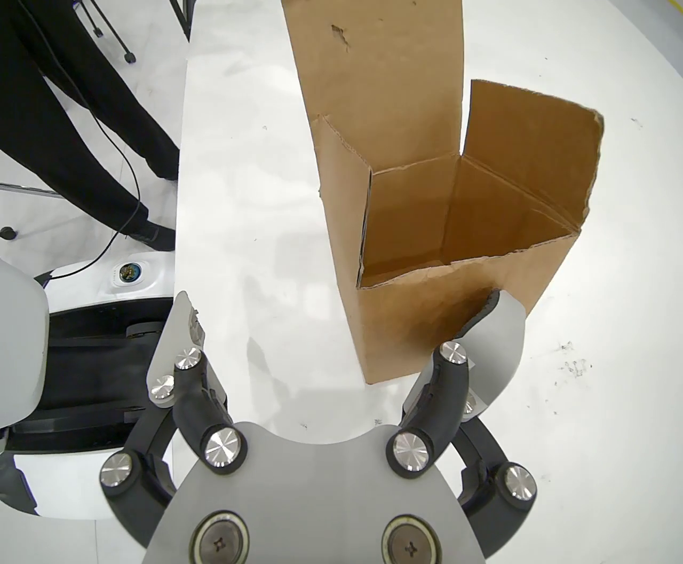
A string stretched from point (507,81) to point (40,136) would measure 0.854m.
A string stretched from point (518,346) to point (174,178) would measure 1.205m.
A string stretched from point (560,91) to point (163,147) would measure 1.056m.
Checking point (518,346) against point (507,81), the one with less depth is point (518,346).
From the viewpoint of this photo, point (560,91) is 0.229m away.
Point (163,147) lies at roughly 0.874m from the camera.
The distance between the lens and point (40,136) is 0.517m.
